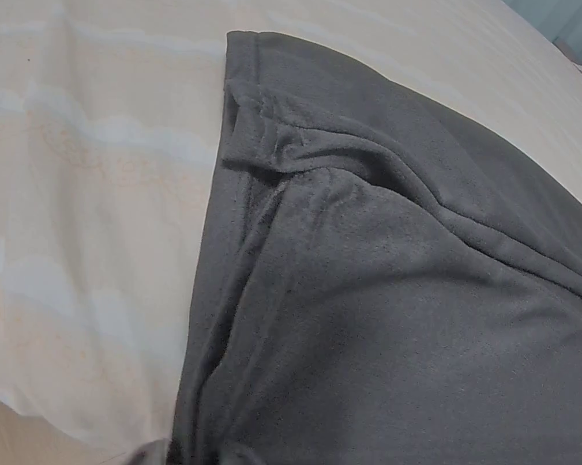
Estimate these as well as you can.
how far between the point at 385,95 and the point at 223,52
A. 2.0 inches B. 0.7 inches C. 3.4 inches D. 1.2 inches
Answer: C.
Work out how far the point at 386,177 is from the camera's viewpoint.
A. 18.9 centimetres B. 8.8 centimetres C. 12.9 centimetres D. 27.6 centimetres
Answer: C.
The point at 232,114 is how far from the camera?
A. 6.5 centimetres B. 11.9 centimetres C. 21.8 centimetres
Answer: B.
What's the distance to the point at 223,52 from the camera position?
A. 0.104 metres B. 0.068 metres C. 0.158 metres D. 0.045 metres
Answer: C.
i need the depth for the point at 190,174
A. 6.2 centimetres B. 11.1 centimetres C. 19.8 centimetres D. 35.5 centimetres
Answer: B.
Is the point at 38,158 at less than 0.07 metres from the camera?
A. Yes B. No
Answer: B.
